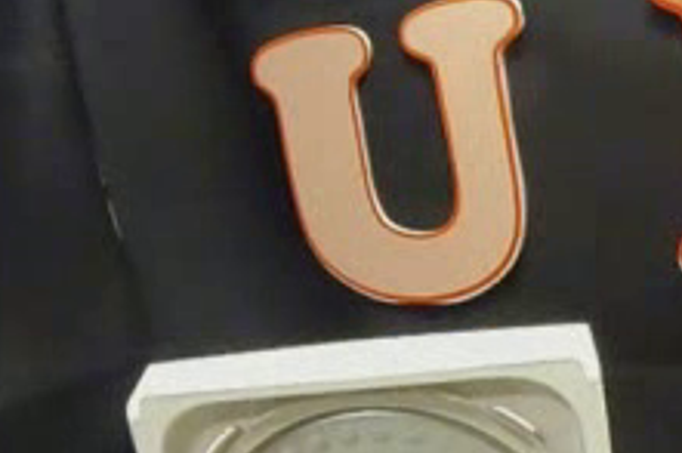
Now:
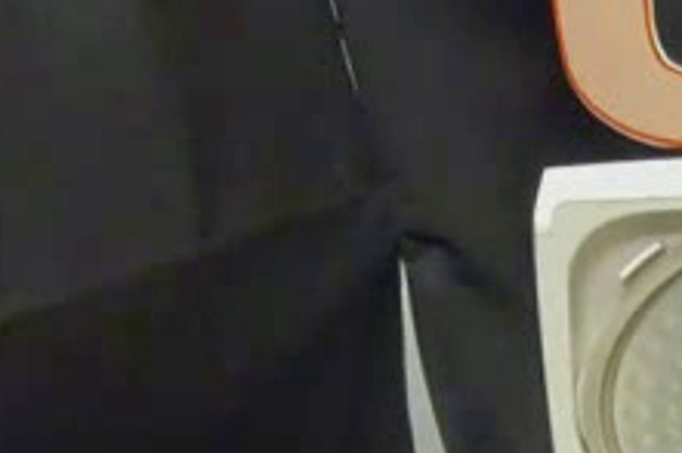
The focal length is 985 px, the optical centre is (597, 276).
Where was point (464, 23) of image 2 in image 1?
[222, 185]
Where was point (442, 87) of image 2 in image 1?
[207, 248]
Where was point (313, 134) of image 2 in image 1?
[81, 296]
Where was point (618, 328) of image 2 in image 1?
out of view
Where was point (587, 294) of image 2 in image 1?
out of view
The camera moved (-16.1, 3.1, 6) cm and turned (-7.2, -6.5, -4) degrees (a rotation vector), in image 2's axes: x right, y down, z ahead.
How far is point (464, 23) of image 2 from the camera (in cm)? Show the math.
Match in image 1: (222, 185)
Lens distortion: too large to triangulate
Depth by eye ≈ 105.1 cm
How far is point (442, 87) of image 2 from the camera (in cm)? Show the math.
Match in image 1: (207, 248)
Lens distortion: too large to triangulate
Depth by eye ≈ 107.7 cm
